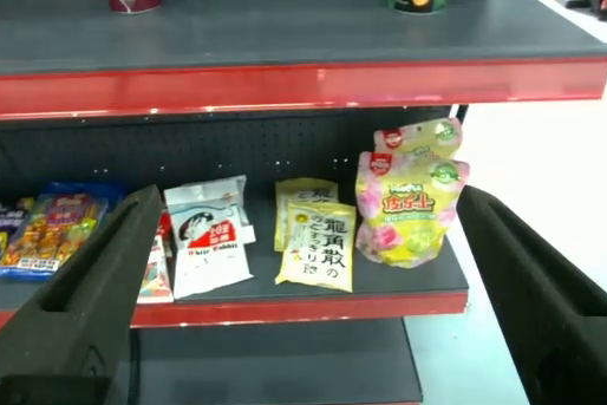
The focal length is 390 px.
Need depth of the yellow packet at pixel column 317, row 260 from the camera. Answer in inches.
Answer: 27.6in.
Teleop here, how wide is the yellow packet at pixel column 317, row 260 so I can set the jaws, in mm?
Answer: 121mm.
